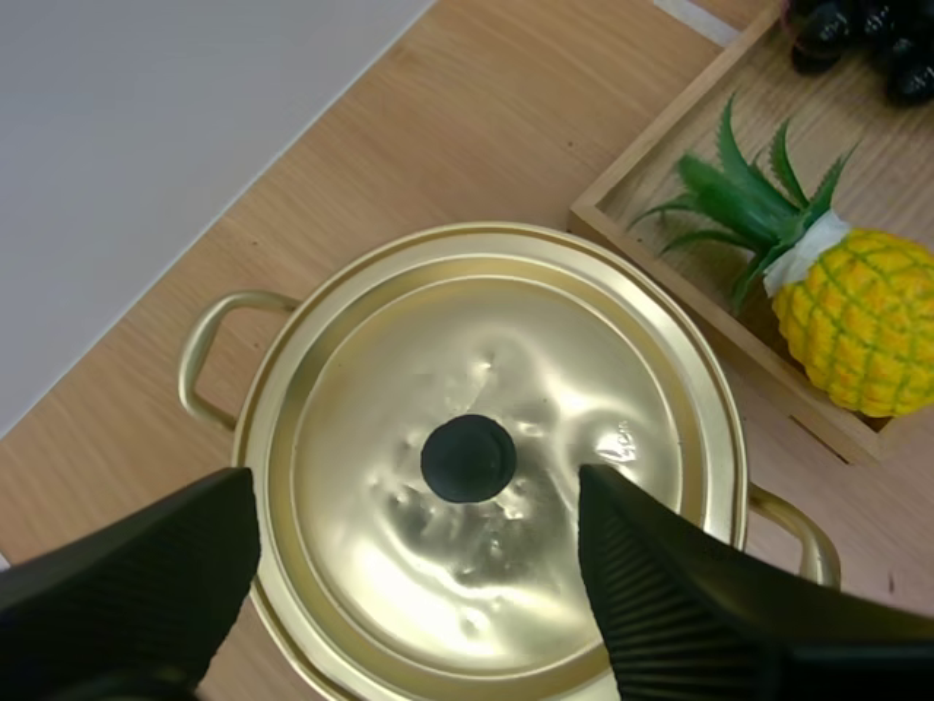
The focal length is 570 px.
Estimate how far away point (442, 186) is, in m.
0.292
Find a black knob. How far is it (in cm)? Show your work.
Pixel: (469, 453)
Endpoints: (449, 422), (487, 498)
Span in the image = √((487 − 449)² + (498 − 422)²) = 85 px
Real span ≈ 2.6 cm
Depth = focal length × real span / span in the image = 570 × 2.6 / 85 = 17.4 cm
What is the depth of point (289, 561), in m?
0.193
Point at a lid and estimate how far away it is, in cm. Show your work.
Pixel: (432, 397)
Endpoints: (238, 462), (743, 462)
Span in the image = 743 − 238 = 505 px
Real span ≈ 16.8 cm
Depth = focal length × real span / span in the image = 570 × 16.8 / 505 = 19.0 cm
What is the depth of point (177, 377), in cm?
29.3
